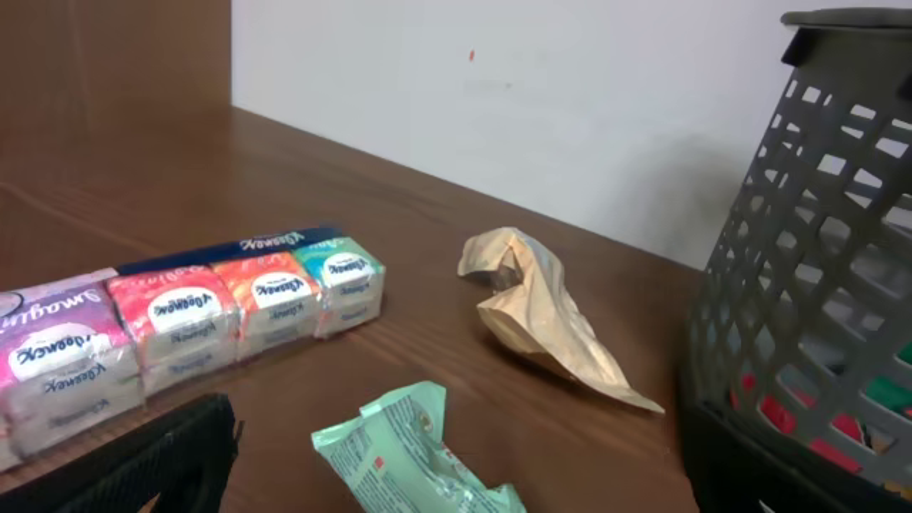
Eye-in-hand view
<question>To increase the gap between the beige packet located at (533, 318) and the light green packet located at (385, 451) by moving only the beige packet located at (533, 318), do I sweep it left or right in the image?
[A] right
[B] left</question>
<answer>A</answer>
<question>Were both items moved onto the same ray from the camera without changing their distances, which would be the occluded one, the beige packet located at (533, 318) or the light green packet located at (385, 451)?
[A] the beige packet
[B] the light green packet</question>
<answer>A</answer>
<question>Which is nearer to bumping into the bottom border of the picture: the beige packet located at (533, 318) or the light green packet located at (385, 451)?
[A] the beige packet
[B] the light green packet</question>
<answer>B</answer>
<question>If a divider were set up midway between the light green packet located at (385, 451) and the beige packet located at (533, 318), which compartment would the light green packet located at (385, 451) end up in, from the camera's view: right or left?
[A] right
[B] left</question>
<answer>B</answer>
<question>Does `assert z(the beige packet located at (533, 318)) >= z(the light green packet located at (385, 451))` pass, with z the distance along the camera's optical axis?
[A] yes
[B] no</question>
<answer>A</answer>
<question>With a dark bar growing down from the image's top, would the light green packet located at (385, 451) stay uncovered longer than the beige packet located at (533, 318)?
[A] yes
[B] no</question>
<answer>A</answer>
